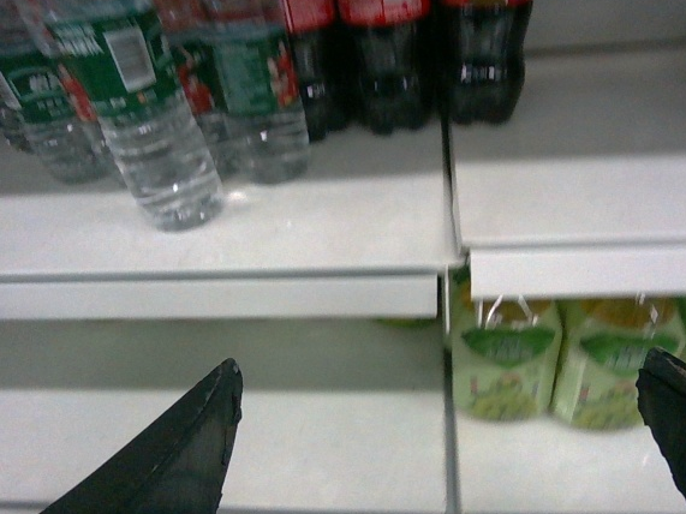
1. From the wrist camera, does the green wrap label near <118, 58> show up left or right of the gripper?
left
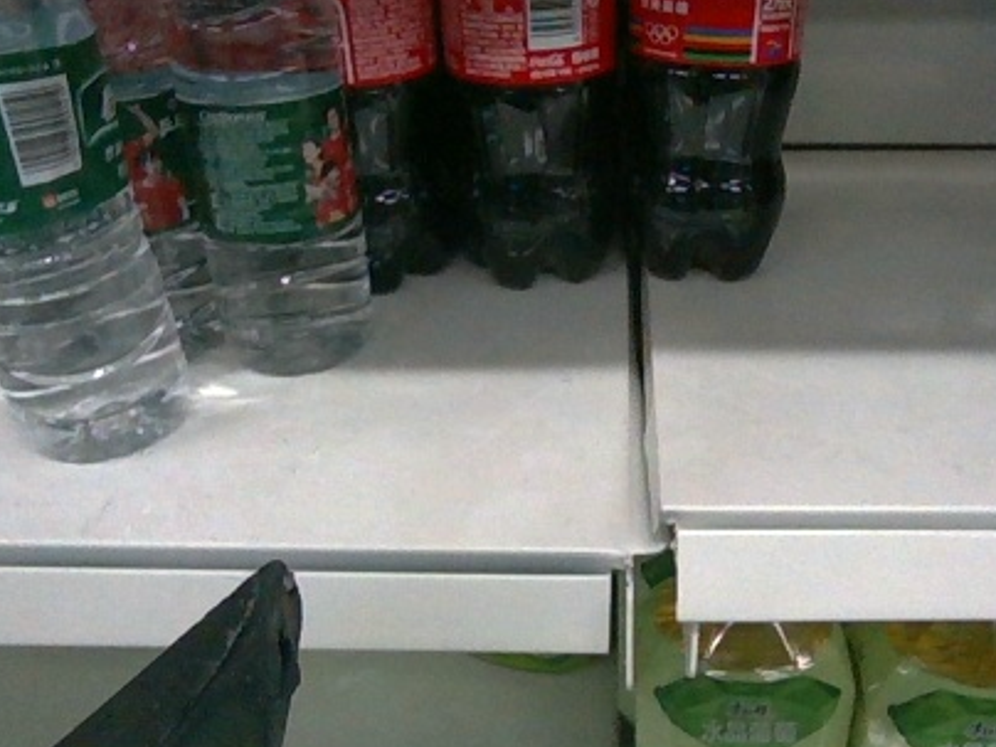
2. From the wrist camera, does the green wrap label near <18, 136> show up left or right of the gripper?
left
